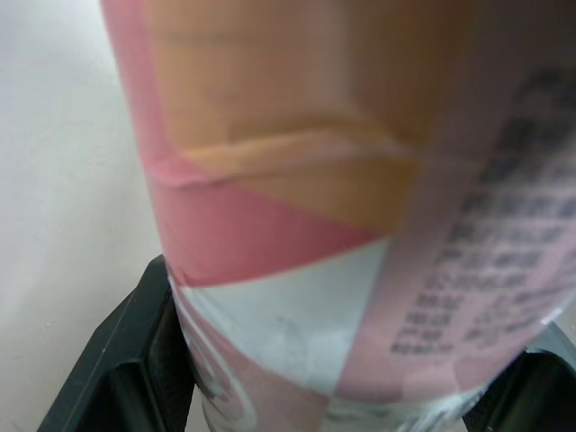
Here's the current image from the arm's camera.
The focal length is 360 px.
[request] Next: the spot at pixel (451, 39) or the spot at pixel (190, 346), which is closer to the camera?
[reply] the spot at pixel (451, 39)
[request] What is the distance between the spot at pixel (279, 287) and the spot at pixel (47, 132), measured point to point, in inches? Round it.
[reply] approximately 4 in
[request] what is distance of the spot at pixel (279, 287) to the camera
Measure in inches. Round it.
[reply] approximately 2 in
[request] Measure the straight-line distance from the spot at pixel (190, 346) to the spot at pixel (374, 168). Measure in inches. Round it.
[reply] approximately 2 in
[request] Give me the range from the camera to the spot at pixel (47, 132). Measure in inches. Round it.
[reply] approximately 5 in
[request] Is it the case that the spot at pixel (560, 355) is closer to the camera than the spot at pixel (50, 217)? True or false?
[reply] true
